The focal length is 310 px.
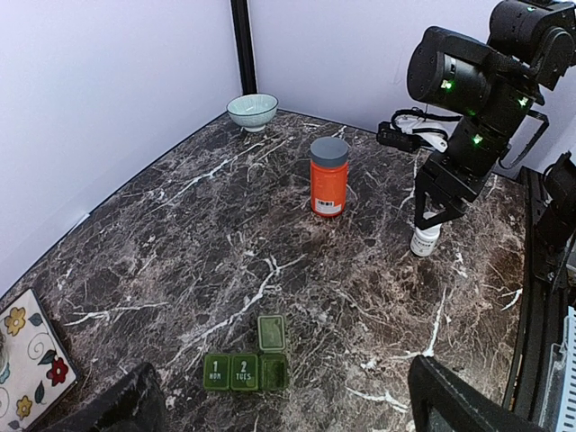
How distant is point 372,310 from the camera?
1.148 feet

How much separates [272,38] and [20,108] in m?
0.590

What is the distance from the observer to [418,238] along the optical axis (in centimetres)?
38.2

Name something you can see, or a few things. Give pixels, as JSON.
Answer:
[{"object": "pale round bowl", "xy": [252, 110]}]

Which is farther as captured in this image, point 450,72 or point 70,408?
point 70,408

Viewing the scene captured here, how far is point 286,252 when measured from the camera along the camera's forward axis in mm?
423

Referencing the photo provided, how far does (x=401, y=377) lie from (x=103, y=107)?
636 millimetres

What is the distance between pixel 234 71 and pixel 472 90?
26.94 inches

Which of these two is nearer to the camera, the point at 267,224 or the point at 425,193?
the point at 425,193

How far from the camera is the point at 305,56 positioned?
67.4cm

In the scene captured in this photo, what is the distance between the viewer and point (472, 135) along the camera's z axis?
253 millimetres

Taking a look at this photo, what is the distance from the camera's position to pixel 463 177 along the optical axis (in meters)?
0.272

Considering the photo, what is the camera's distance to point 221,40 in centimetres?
67.6

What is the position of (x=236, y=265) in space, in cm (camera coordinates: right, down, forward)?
(-6.0, 6.5, 41.3)

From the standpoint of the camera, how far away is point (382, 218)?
45.4cm

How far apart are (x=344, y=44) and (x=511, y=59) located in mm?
487

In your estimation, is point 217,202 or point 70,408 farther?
point 217,202

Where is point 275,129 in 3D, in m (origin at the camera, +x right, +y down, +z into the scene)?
(-0.010, -0.194, 0.662)
